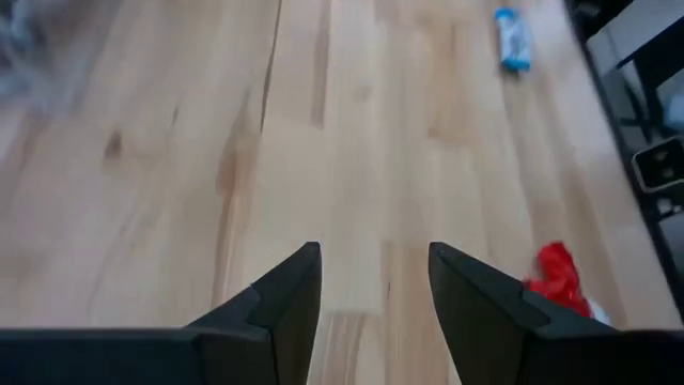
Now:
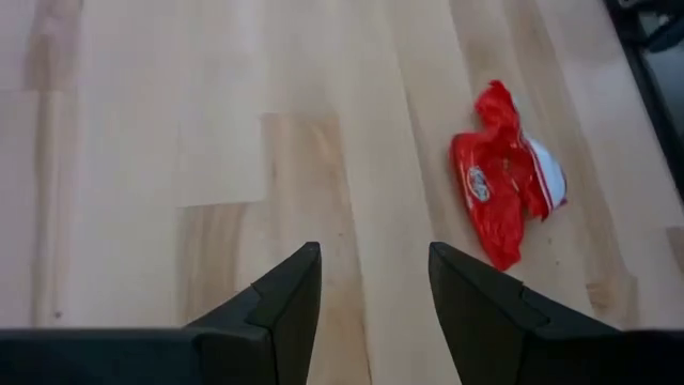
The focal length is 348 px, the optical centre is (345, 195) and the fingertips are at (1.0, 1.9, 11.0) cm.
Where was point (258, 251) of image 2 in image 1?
[374, 363]
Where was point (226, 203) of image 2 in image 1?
[351, 312]
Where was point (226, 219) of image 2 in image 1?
[350, 328]
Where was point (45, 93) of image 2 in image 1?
[229, 197]
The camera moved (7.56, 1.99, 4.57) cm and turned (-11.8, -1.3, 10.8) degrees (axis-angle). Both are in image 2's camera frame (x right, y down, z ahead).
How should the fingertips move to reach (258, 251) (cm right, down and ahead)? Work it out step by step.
Same point in image 1: (374, 363)
Lens distortion: small
Corrected for the turn = (374, 363) rotated by (11.8, 1.3, -10.8) degrees = (402, 274)
Parallax in x = 402 − 258 = 144 px
Pixels from centre = 402 − 345 = 57 px
Depth = (focal length × move right − pixels from centre × move ahead) ÷ parallax = (348 × 7.56 − 57 × 4.57) ÷ 144 = (2630.88 − 260.49) ÷ 144 = 2370.39 ÷ 144 = 16.5 cm
Right of the camera = (x − centre x) × depth ÷ focal length = (258 − 345) × 16.5 ÷ 348 = -4.1 cm
Down from the camera = (y − centre y) × depth ÷ focal length = (251 − 195) × 16.5 ÷ 348 = 2.7 cm
Offset = (right, down, depth) − fingertips = (-4.1, 2.7, 16.5) − (1.0, 1.9, 11.0) = (-5.1, 0.8, 5.5) cm
Would closing now pinch that exact spot? no
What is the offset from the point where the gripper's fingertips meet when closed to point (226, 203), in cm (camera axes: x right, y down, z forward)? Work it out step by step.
Same point in image 1: (351, 312)
Lens distortion: small
Corrected for the turn = (351, 312) rotated by (11.8, 1.3, -10.8) degrees = (373, 233)
Parallax in x = 373 − 226 = 147 px
Pixels from centre = 373 − 345 = 28 px
Depth = (focal length × move right − pixels from centre × move ahead) ÷ parallax = (348 × 7.56 − 28 × 4.57) ÷ 147 = (2630.88 − 127.96) ÷ 147 = 2502.92 ÷ 147 = 17.0 cm
Right of the camera = (x − centre x) × depth ÷ focal length = (226 − 345) × 17.0 ÷ 348 = -5.8 cm
Down from the camera = (y − centre y) × depth ÷ focal length = (203 − 195) × 17.0 ÷ 348 = 0.4 cm
Offset = (right, down, depth) − fingertips = (-5.8, 0.4, 17.0) − (1.0, 1.9, 11.0) = (-6.8, -1.5, 6.0) cm
Would closing now pinch that exact spot? no
